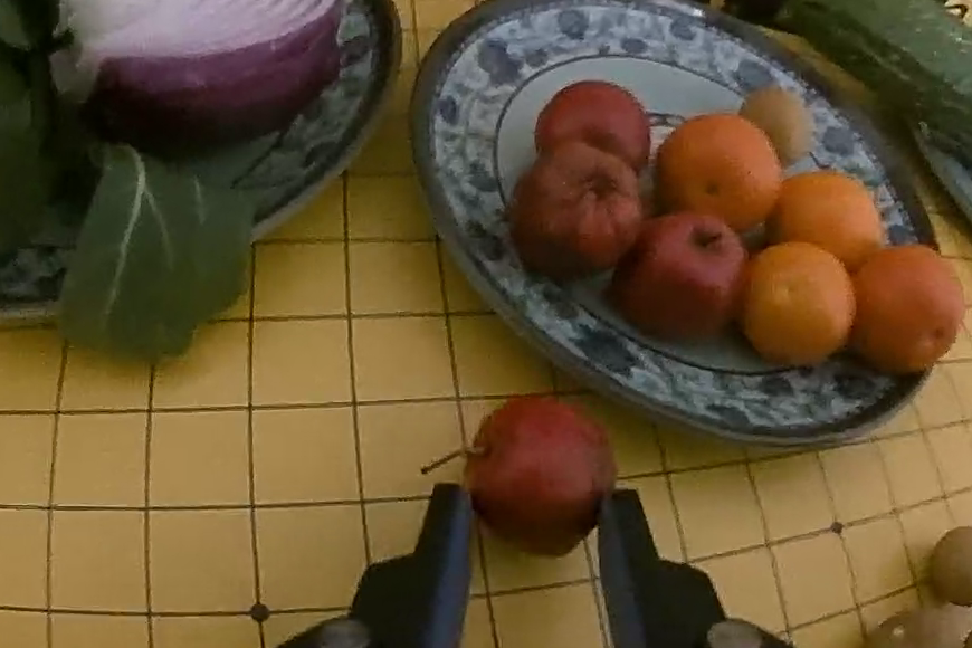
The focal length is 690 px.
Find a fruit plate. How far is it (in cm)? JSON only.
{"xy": [503, 60], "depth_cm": 20.4}
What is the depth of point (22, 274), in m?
0.13
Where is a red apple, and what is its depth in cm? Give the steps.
Position in the image: (602, 115)
Opposite edges: (542, 111), (649, 130)
Apparent span = √((649 - 542)² + (130 - 111)²) = 109 px
True span ≈ 2.9 cm
Depth = focal length × true span / apparent span = 690 × 2.9 / 109 = 18.4 cm
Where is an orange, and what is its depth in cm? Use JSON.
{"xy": [794, 287], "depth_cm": 15.7}
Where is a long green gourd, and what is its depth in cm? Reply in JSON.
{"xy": [882, 30], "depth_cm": 21.9}
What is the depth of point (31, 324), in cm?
13.6
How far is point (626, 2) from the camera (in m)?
0.23
